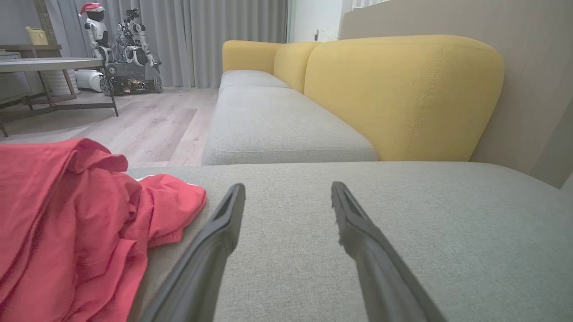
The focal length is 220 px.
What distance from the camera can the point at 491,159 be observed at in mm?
708

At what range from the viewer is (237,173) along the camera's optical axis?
42.3cm

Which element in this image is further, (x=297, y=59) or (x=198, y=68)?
(x=198, y=68)

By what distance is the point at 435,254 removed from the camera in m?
0.263

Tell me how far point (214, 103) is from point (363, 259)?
269.5cm

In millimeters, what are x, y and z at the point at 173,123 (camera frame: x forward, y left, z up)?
(1796, 934, 395)

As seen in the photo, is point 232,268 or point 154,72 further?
point 154,72

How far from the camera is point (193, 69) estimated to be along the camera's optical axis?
328.2 cm

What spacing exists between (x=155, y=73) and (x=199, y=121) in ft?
5.326

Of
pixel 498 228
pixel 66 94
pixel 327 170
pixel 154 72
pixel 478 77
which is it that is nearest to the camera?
pixel 498 228

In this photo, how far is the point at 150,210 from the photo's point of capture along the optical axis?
0.228 metres

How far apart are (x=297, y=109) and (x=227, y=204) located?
88.4 centimetres

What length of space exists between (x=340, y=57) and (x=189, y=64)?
296.5cm

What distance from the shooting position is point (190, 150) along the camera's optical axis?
4.481 feet

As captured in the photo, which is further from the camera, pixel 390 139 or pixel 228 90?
pixel 228 90

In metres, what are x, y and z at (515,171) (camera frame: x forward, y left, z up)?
(0.556, -0.609, -0.003)

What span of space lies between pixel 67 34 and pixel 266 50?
8.878 feet

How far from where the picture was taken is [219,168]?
449 millimetres

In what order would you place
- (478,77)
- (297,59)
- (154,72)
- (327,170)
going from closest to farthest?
(327,170) < (478,77) < (297,59) < (154,72)

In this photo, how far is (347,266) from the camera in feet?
0.795

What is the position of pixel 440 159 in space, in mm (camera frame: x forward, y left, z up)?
(704, -502, 37)

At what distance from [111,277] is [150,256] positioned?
56 millimetres

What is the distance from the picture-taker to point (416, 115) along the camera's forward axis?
0.637 metres
